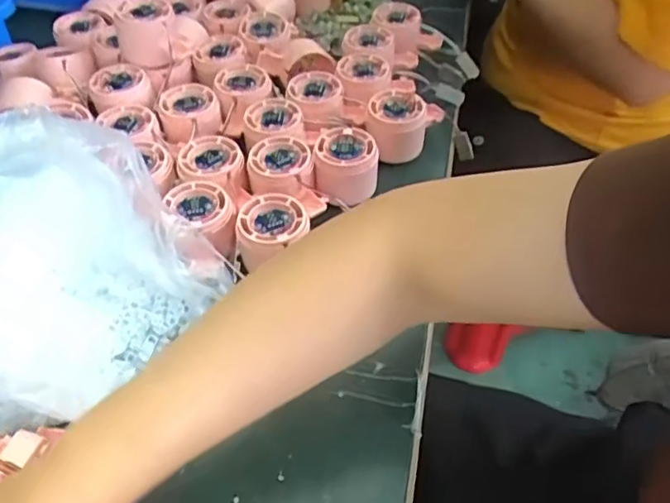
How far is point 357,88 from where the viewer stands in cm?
58.2

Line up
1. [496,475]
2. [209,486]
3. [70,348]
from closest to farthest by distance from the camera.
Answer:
[209,486] < [70,348] < [496,475]

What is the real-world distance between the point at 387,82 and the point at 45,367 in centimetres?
42.0

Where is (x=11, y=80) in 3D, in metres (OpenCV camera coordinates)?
(-0.329, -0.173, 0.582)

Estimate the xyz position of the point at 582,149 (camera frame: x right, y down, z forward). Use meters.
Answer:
(0.381, -0.157, 0.881)

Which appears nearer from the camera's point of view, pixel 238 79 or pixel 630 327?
pixel 630 327

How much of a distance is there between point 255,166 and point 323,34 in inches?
11.09

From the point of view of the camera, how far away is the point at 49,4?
29.43 inches

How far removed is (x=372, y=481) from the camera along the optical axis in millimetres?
371

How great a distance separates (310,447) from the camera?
0.387 meters

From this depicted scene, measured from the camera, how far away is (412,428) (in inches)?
15.36

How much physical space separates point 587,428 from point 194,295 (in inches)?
14.23

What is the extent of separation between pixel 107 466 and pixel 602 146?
78.6 centimetres

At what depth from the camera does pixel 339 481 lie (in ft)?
1.219

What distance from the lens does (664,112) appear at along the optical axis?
821 millimetres

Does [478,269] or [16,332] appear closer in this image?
[478,269]

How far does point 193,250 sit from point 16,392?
6.03 inches

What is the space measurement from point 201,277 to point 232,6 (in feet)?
1.321

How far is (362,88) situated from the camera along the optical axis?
0.585m

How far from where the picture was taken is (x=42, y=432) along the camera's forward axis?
39.0 cm

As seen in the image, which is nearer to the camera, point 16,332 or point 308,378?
point 308,378

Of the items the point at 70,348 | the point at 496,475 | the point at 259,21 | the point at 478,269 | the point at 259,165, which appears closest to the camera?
the point at 478,269

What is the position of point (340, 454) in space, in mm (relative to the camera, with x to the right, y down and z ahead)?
(4, 136, 384)
